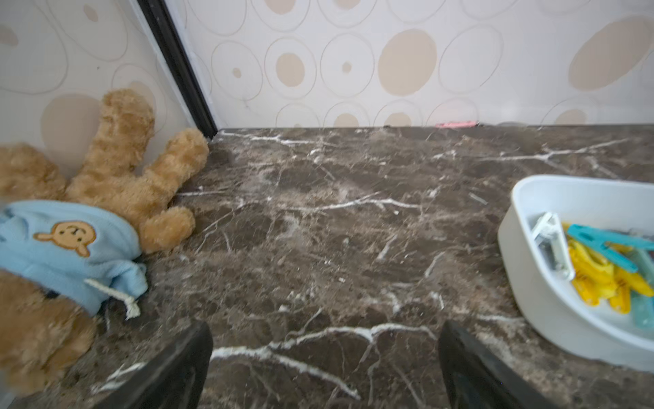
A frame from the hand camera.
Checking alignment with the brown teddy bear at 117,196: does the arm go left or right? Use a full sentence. With respect to the fingers, the brown teddy bear at 117,196 is located on the left.
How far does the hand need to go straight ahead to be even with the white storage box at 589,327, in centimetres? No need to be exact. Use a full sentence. The white storage box at 589,327 lies ahead of the gripper tips, along the gripper axis, by 4 centimetres.
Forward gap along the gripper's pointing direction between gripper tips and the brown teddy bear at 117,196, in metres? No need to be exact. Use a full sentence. The fingertips would draw level with the brown teddy bear at 117,196 after a forward move of 0.19 metres.
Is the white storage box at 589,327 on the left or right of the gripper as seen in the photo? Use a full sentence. To grasp the white storage box at 589,327, the jaws have to slide right.
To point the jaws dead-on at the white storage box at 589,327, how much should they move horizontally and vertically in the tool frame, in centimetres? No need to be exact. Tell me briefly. Go 18 centimetres to the right and 5 centimetres down.
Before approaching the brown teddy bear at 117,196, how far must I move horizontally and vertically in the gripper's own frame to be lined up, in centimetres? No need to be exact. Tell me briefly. Move 25 centimetres to the left and 3 centimetres down.
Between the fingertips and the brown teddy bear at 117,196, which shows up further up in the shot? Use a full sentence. The brown teddy bear at 117,196 is further up in the shot.
